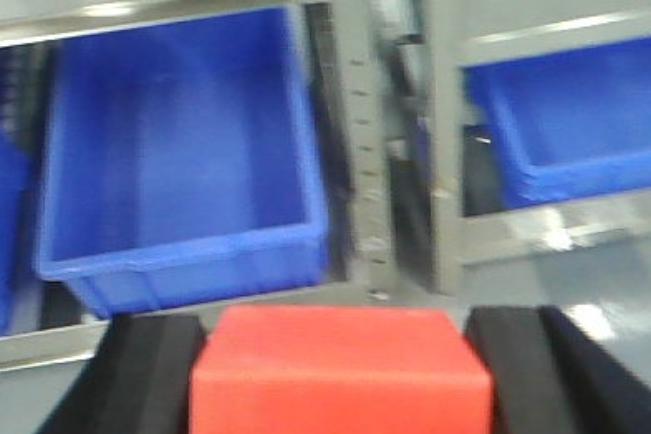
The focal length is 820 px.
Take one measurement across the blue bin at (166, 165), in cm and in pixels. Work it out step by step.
Real size ~ 34.1 cm
Opposite edges: (43, 184), (315, 143)
Apparent size = sqrt((315 - 43)**2 + (184 - 143)**2) = 275 px
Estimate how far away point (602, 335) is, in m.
1.192
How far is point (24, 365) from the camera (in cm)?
122.6
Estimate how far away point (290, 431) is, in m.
0.088
